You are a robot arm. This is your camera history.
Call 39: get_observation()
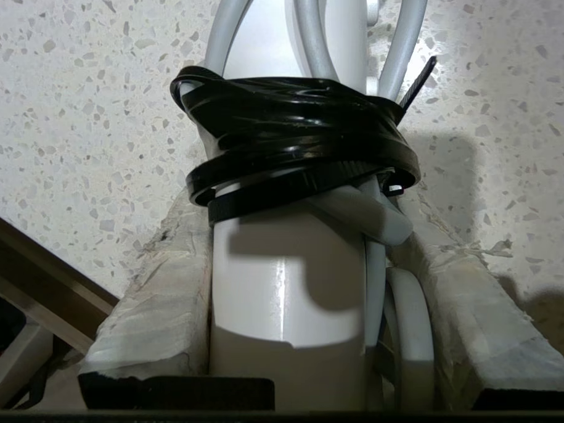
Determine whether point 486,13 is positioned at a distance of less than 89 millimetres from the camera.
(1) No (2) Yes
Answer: 1
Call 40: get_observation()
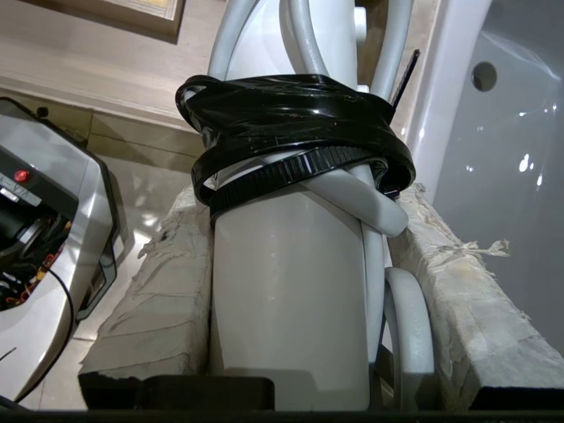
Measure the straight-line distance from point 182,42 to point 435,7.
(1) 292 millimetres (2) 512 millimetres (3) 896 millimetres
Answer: 2
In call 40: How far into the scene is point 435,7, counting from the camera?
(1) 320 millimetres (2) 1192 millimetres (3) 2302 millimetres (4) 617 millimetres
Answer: 4
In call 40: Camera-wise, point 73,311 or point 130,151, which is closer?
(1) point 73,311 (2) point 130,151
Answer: 1
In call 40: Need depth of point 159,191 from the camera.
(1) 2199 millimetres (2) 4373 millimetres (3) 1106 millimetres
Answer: 3
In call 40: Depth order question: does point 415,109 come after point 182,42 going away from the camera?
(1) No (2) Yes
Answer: 1
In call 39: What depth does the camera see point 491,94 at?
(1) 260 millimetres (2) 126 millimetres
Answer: 2
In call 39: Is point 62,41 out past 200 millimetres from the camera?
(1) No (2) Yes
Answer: 1
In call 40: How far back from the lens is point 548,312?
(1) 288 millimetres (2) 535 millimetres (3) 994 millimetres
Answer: 3
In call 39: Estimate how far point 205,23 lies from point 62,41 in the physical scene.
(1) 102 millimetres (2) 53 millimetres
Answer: 2
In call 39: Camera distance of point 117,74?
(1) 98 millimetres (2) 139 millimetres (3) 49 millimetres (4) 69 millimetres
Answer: 2
